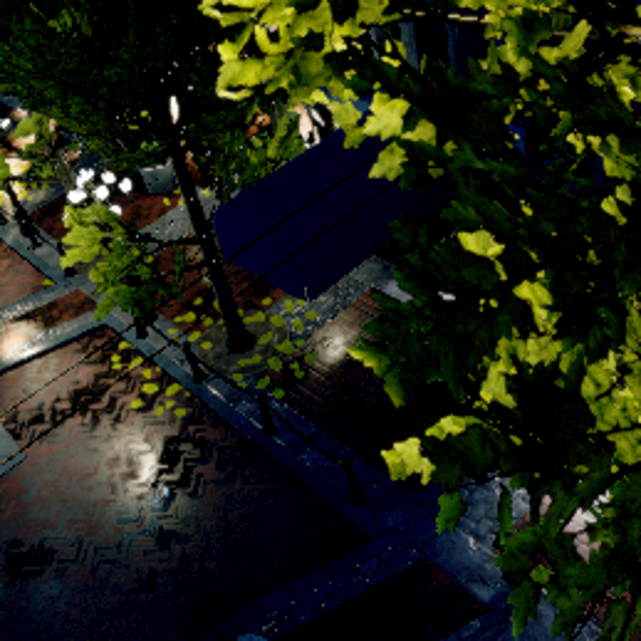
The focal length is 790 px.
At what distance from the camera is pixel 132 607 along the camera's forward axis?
11549 millimetres

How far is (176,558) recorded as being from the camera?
12.0m

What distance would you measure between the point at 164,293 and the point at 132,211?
8956 mm

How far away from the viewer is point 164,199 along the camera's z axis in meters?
19.7

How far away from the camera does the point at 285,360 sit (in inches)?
575

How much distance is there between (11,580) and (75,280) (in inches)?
293

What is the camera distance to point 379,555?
11.4 metres

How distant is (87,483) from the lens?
526 inches

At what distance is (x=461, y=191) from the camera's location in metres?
2.29

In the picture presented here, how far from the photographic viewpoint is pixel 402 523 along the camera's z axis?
11707mm

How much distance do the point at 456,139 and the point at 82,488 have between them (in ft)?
40.2

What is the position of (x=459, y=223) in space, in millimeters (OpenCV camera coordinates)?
(362, -276, 2206)

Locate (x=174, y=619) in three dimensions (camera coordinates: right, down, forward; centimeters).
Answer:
(-211, 407, 1131)

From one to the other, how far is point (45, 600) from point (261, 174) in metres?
7.25

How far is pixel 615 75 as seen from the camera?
5.65 m

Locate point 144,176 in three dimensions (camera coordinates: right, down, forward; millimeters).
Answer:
(-4573, -3732, 19553)
